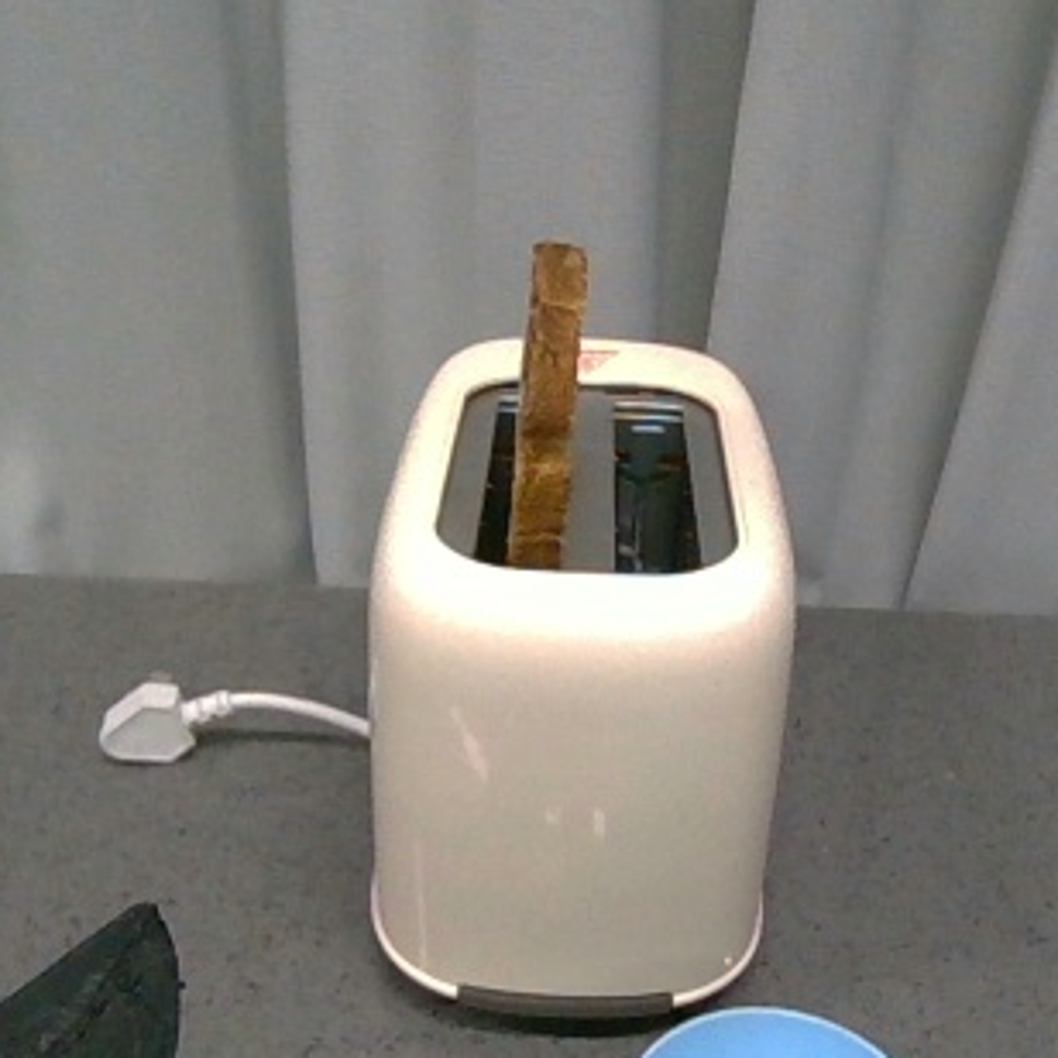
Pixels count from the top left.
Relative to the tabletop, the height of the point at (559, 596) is 16 centimeters.
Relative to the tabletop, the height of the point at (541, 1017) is 0 centimeters.
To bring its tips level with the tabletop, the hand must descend 28 centimeters.
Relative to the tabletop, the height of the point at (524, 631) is 16 centimeters.
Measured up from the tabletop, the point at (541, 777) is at 11 centimeters.
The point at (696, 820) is 9 centimeters above the tabletop.
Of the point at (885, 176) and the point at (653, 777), the point at (653, 777) is lower.
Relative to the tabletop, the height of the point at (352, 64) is 25 centimeters.
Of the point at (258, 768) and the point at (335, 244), the point at (258, 768) is lower.
